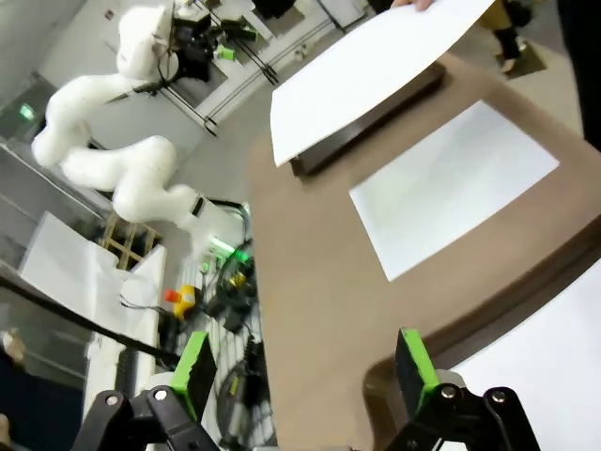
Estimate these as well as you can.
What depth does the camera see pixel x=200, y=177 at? About 3.82 meters from the camera.
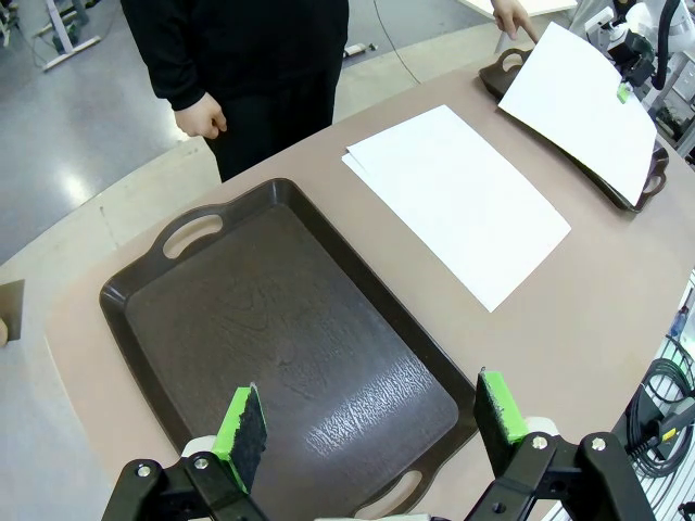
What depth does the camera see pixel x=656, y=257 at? About 0.52 meters from the camera.
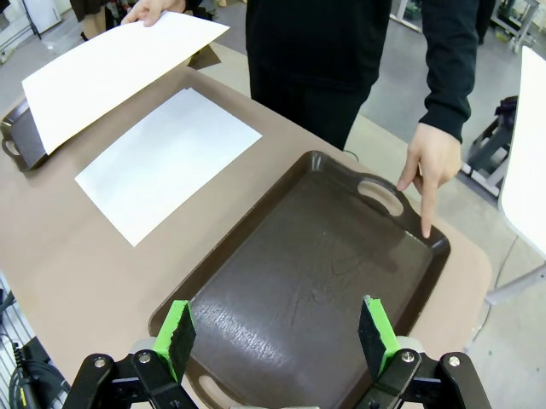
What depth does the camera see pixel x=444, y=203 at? About 1.62 meters from the camera.
